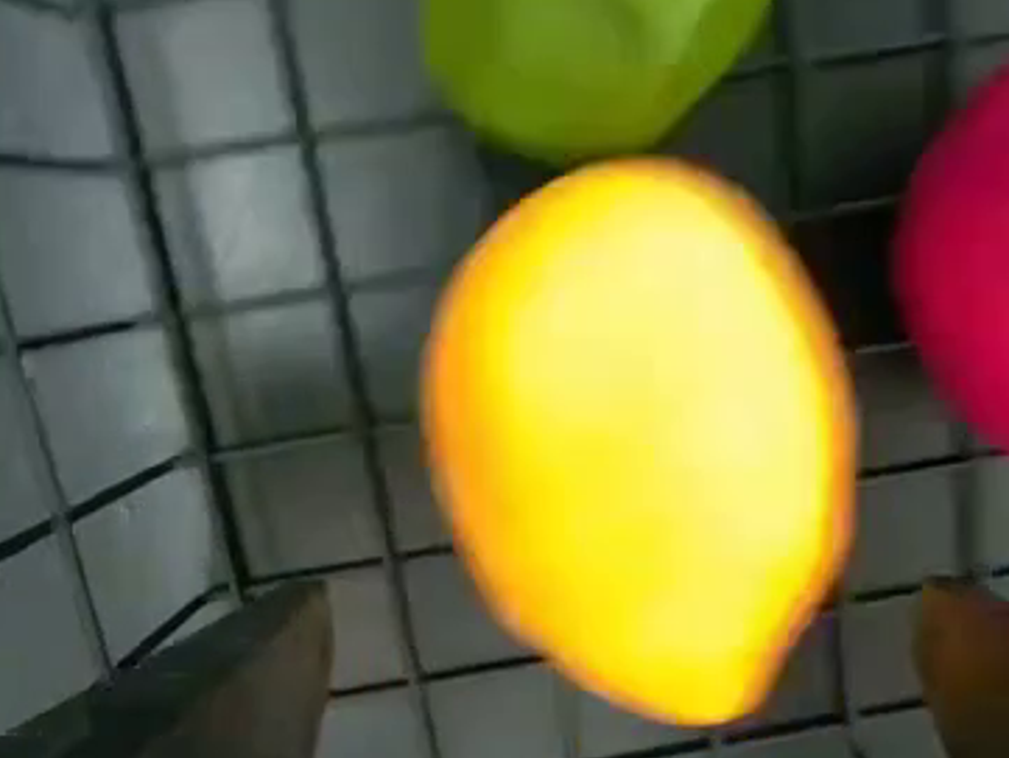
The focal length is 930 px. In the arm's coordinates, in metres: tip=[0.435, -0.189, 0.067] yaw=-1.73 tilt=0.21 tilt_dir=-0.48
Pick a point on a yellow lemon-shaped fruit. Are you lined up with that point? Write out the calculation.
Yellow lemon-shaped fruit: pixel (635, 437)
Where the gripper would land: (628, 590)
Gap right in the image ≈ 0.001 m
Gap up in the image ≈ 0.021 m
Image right, in the arm's axes = (cos(yaw), sin(yaw)) = (cos(-1.73), sin(-1.73)) = (-0.159, -0.987)
Image up, in the arm's axes = (-sin(yaw), cos(yaw)) = (0.987, -0.159)
Move = gap right · image right + gap up · image up = 0.001 · (-0.159, -0.987) + 0.021 · (0.987, -0.159) = (0.021, -0.004) m
New position = tip + move = (0.435, -0.189) + (0.021, -0.004) = (0.456, -0.193) m
Distance to move = √(0.021² + (-0.004)²) = 0.021 m
Lined up (within 0.02 m)? 0.021 ≥ 0.02, so no
